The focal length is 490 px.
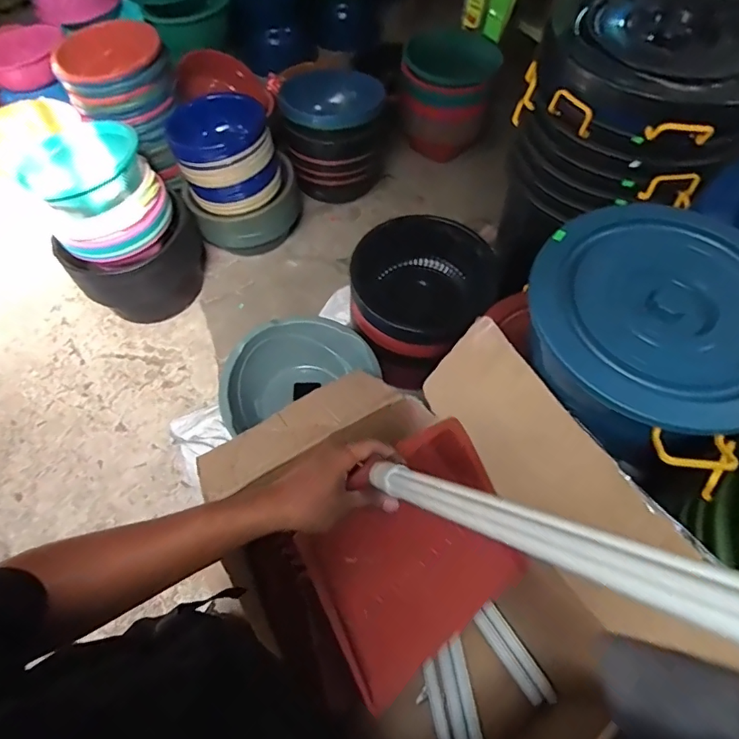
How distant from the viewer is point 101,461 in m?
1.41

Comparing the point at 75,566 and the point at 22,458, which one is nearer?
the point at 75,566

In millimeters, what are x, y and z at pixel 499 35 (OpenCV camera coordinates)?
(470, -1216, 1765)

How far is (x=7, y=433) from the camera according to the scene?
55.80 inches

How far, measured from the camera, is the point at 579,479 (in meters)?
0.74

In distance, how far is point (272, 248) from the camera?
1736 millimetres

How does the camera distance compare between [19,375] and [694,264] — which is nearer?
[694,264]

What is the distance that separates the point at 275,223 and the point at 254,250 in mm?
123

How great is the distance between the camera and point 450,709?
1.12 metres

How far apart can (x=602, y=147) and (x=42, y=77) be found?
6.074ft

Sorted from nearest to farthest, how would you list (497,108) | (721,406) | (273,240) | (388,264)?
(721,406) < (388,264) < (273,240) < (497,108)

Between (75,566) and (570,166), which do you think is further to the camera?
(570,166)

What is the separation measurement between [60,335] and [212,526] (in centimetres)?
150.6

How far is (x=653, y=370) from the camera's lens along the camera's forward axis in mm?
692

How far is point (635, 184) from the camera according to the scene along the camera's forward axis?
1.03 meters

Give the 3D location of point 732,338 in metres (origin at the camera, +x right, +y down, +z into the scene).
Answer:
(0.496, -0.043, 0.687)

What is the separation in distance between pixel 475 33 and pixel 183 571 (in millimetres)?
2063

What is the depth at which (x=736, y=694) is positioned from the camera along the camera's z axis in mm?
314

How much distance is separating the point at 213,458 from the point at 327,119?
3.917 ft

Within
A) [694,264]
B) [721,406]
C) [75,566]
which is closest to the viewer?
[75,566]

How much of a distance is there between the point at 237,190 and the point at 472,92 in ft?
3.31

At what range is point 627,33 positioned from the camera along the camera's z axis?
97.8 cm

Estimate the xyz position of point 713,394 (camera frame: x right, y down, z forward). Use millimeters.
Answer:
(453, 33, 664)
